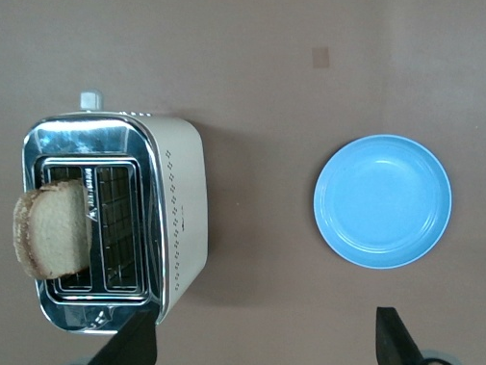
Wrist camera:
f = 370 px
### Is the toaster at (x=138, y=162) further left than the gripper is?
yes

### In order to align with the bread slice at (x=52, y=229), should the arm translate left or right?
left

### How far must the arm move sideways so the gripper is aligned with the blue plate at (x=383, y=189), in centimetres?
14.5cm to the right

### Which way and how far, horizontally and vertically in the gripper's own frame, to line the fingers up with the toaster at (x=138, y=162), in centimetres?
15.1cm to the left; 5.7cm up

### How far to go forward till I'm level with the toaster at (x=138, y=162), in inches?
9.1in

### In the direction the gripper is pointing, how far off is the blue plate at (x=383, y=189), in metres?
0.391m

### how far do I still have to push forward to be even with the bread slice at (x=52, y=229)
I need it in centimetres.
21.2cm

